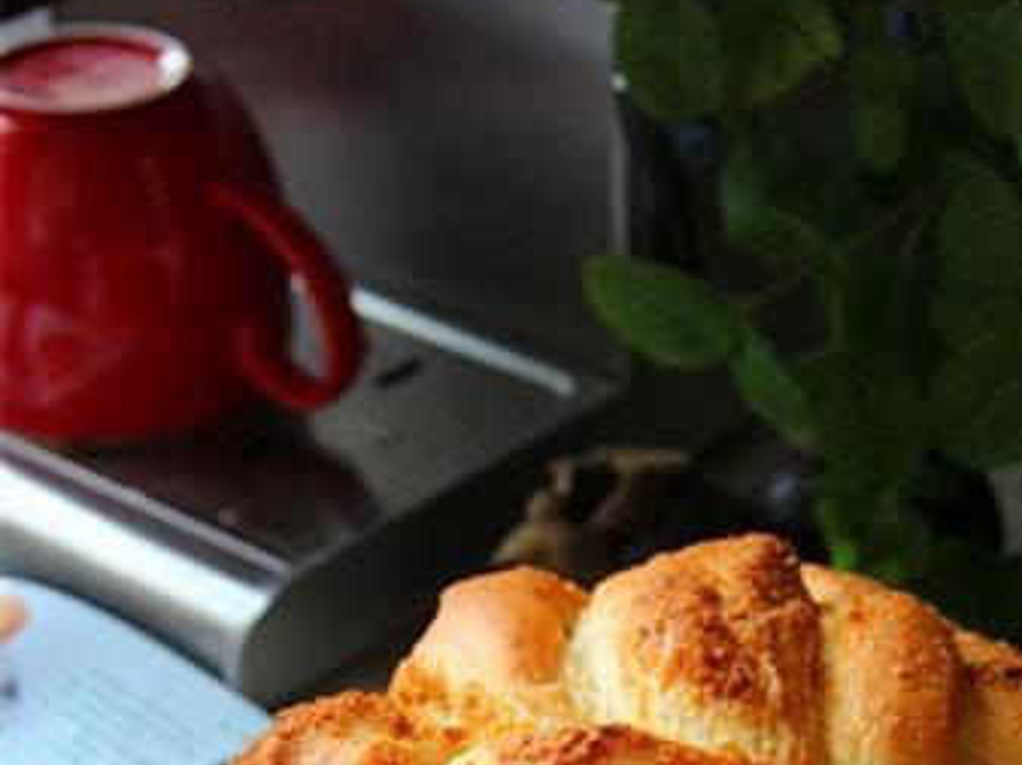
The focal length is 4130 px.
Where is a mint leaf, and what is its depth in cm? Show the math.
Position in the image: (662, 311)
Opposite edges: (583, 271), (735, 344)
Span in pixels = sqrt((735 - 583)^2 + (344 - 271)^2) = 169 px
Physical span ≈ 3.8 cm
Distance = focal length * physical span / span in pixels = 4130 * 3.8 / 169 = 92.9 cm
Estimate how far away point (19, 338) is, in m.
1.006
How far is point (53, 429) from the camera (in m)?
1.021
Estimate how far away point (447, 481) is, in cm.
101.2
